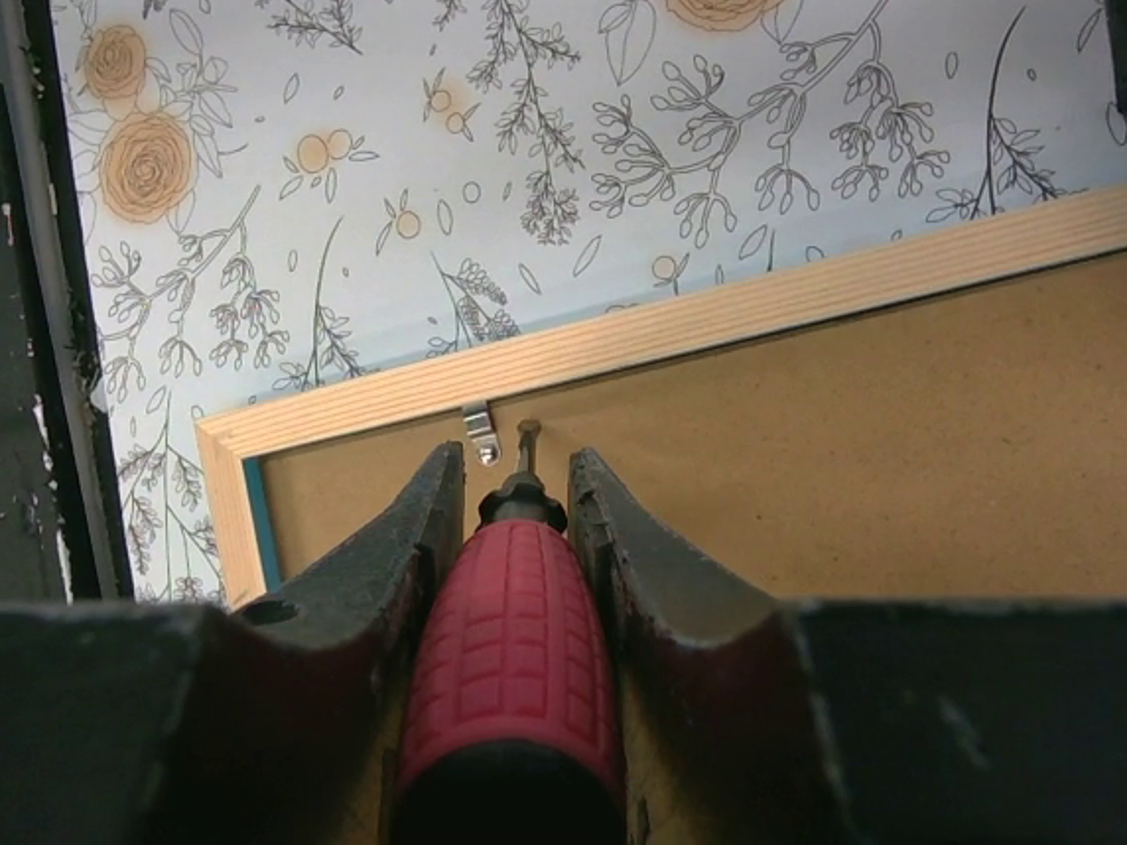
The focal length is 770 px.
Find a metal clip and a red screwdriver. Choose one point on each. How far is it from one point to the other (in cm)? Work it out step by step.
Metal clip: at (479, 424), depth ≈ 22.4 cm
Red screwdriver: at (501, 668), depth ≈ 8.3 cm
Difference across the image ≈ 2.0 cm
Depth difference = 22.4 - 8.3 = 14.1 cm
Total distance = √(difference across the image² + depth difference²) = √(2.0² + 14.1²) = 14.2 cm
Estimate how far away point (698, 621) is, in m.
0.070
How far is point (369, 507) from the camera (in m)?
0.234
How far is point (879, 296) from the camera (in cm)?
19.1
